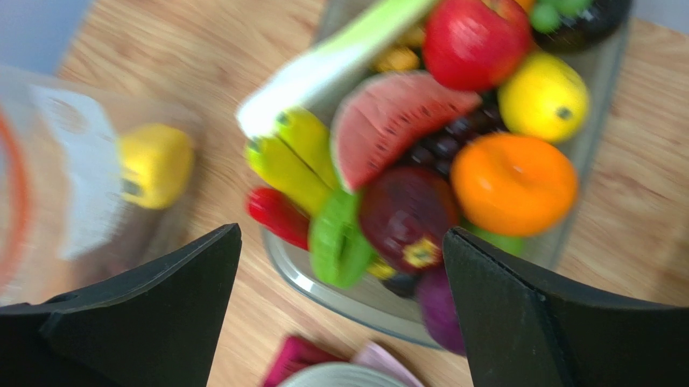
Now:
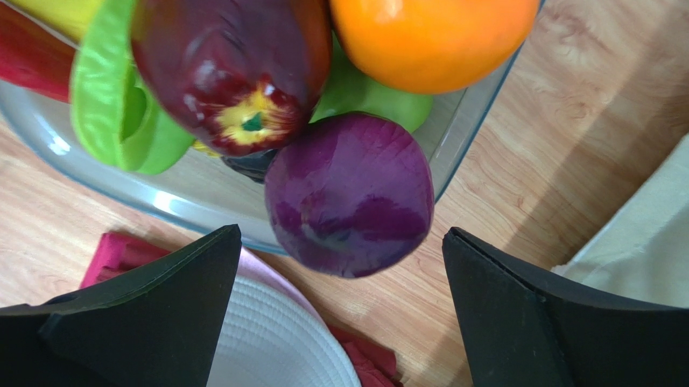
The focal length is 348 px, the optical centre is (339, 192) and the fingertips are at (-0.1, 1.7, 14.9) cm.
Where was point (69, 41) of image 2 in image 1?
[303, 213]
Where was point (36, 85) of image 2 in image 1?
[288, 237]
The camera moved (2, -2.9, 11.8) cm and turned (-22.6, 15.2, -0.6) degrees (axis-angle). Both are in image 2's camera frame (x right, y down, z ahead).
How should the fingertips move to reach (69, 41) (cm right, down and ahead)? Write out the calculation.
In image 1: (303, 213)
Lens distortion: small
With the camera's turn undone = (303, 213) rotated by (22.6, -15.2, 0.6) degrees = (199, 66)
Disparity in x = 199 − 69 = 130 px
Pixels from centre = 199 − 339 = -140 px
Depth = (focal length × move right − pixels from centre × move ahead) / disparity = (348 × 2 − (-140) × 11.8) / 130 = (696 − (-1652)) / 130 = 2348 / 130 = 18.1 cm
Right of the camera ≈ -14.2 cm
Down from the camera ≈ -8.0 cm
From the fingertips = (right, down, depth) − fingertips = (-14.2, -8.0, 18.1) − (-0.1, 1.7, 14.9) = (-14.1, -9.7, 3.2) cm
Would closing now pinch that exact spot? no
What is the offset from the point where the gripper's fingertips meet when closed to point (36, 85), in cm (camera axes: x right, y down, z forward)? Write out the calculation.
In image 1: (288, 237)
Lens distortion: small
With the camera's turn undone = (288, 237) rotated by (22.6, -15.2, 0.6) degrees = (183, 93)
Disparity in x = 183 − 36 = 147 px
Pixels from centre = 183 − 339 = -156 px
Depth = (focal length × move right − pixels from centre × move ahead) / disparity = (348 × 2 − (-156) × 11.8) / 147 = (696 − (-1840.8)) / 147 = 2536.8 / 147 = 17.3 cm
Right of the camera ≈ -15.3 cm
Down from the camera ≈ -5.4 cm
From the fingertips = (right, down, depth) − fingertips = (-15.3, -5.4, 17.3) − (-0.1, 1.7, 14.9) = (-15.2, -7.1, 2.4) cm
Would closing now pinch that exact spot? no
